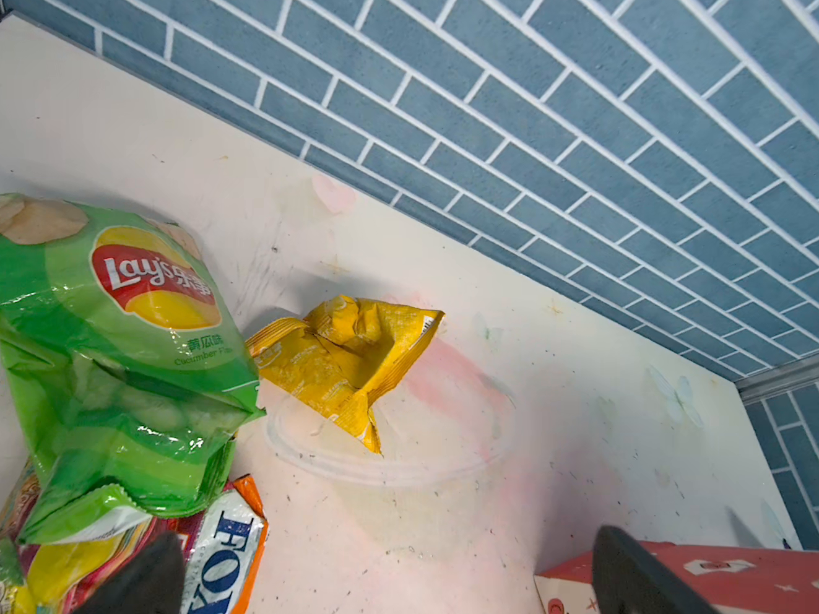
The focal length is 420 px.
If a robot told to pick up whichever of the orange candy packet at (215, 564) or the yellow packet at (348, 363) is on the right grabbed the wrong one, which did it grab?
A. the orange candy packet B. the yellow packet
A
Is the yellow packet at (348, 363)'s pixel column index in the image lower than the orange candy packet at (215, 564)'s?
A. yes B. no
B
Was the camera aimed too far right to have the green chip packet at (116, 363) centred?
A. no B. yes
B
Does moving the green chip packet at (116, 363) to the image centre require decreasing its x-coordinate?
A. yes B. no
B
